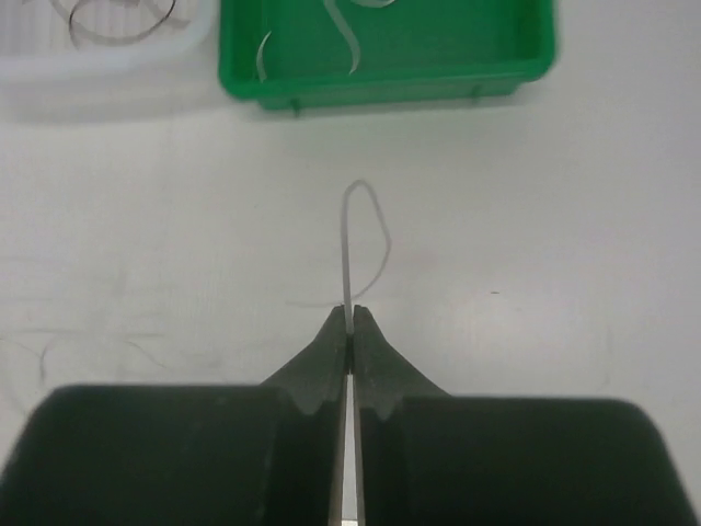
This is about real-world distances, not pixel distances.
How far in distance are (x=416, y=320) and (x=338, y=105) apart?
0.20m

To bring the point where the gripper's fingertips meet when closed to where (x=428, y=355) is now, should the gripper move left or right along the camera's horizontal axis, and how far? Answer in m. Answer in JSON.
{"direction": "right", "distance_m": 0.063}

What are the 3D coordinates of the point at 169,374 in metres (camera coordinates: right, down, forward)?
(-0.159, 0.092, 0.370)

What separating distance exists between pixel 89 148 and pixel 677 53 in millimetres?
521

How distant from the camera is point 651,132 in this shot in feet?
1.12

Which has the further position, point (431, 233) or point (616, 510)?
point (431, 233)

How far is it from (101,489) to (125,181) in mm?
423

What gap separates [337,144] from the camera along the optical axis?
1.220 ft

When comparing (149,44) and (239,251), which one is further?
(239,251)

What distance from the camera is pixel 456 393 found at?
338mm

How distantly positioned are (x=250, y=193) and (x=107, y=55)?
0.464 ft

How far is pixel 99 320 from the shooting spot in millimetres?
383

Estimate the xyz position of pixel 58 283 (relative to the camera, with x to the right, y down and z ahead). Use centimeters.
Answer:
(-27.1, 1.3, 39.2)

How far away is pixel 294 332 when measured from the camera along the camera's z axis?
0.36 m

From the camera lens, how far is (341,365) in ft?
0.31

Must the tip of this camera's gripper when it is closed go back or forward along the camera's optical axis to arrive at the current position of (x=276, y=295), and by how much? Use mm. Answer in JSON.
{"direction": "forward", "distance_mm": 215}

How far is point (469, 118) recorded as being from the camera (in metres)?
0.36

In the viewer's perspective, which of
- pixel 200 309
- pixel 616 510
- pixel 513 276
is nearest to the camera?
pixel 616 510

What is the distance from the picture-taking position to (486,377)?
33.7 centimetres

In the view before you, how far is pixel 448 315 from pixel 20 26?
0.48 metres

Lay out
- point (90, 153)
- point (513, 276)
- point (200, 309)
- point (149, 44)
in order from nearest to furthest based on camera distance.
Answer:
1. point (149, 44)
2. point (513, 276)
3. point (200, 309)
4. point (90, 153)

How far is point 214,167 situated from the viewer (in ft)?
1.26

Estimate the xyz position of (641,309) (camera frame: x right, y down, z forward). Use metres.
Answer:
(0.225, 0.032, 0.328)

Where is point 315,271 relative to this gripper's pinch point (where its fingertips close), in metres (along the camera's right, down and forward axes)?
(-0.029, -0.016, 0.213)

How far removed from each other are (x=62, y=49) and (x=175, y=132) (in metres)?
0.14

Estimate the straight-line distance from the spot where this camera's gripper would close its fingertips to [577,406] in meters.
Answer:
0.12

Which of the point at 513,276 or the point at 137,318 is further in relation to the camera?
the point at 137,318
